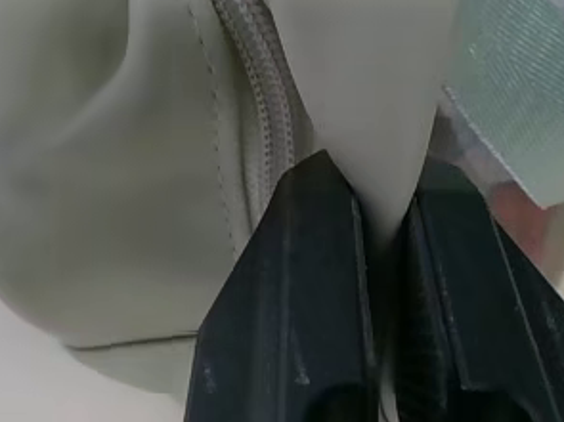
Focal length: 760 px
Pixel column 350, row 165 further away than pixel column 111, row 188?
No.
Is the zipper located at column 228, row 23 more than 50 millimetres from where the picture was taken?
Yes.
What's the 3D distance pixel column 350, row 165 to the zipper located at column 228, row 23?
23 millimetres.
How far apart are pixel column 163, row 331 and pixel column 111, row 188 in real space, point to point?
37 millimetres.
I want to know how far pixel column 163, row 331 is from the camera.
131 millimetres.
